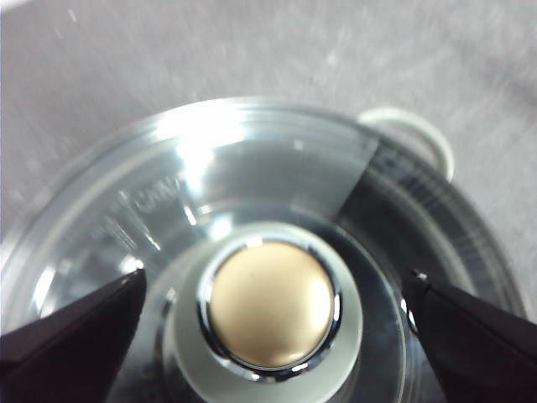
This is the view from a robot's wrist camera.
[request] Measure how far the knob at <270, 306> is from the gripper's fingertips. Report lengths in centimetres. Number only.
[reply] 1.4
